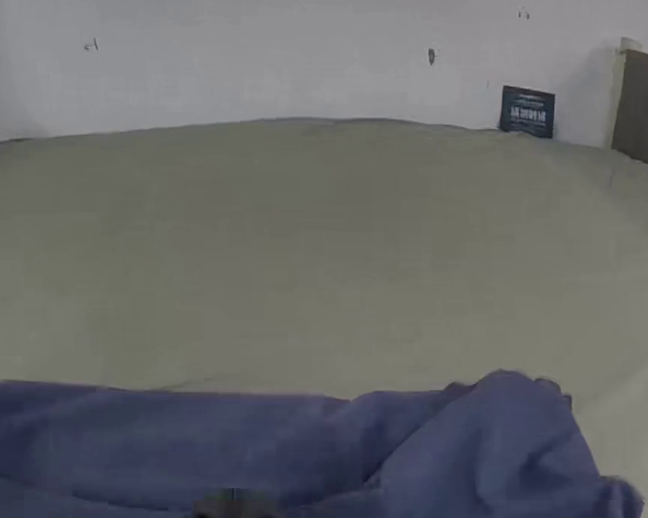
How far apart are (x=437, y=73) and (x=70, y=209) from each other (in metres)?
1.006

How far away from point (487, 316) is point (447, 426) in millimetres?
214

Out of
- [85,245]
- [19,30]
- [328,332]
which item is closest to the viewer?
[328,332]

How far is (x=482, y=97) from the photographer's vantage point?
1.163 m

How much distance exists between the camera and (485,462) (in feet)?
0.687

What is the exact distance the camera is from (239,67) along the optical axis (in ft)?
3.676

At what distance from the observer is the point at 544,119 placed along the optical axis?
118.4 cm

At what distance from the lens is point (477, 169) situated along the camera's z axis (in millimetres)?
797

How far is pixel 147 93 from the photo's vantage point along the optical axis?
1.144 meters

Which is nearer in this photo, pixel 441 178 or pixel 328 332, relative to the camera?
pixel 328 332

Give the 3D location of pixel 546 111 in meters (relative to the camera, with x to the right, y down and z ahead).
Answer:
(0.689, -0.455, 1.170)

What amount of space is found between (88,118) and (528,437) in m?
1.399

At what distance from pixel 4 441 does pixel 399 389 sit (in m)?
0.310

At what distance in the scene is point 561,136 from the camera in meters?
1.207

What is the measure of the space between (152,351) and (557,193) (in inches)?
28.18

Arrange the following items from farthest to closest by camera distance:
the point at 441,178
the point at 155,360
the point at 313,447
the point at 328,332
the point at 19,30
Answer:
the point at 19,30 → the point at 441,178 → the point at 328,332 → the point at 155,360 → the point at 313,447

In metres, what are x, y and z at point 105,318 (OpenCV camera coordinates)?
(-0.218, 0.057, 0.385)

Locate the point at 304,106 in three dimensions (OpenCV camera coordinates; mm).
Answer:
(-43, -435, 1181)

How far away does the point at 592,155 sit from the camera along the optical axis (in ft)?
3.194

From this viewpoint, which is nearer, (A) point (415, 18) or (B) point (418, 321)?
(B) point (418, 321)

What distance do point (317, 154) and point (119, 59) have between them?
74.5 centimetres

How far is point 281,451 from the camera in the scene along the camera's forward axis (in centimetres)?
24.7

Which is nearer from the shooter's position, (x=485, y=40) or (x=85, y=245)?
(x=85, y=245)
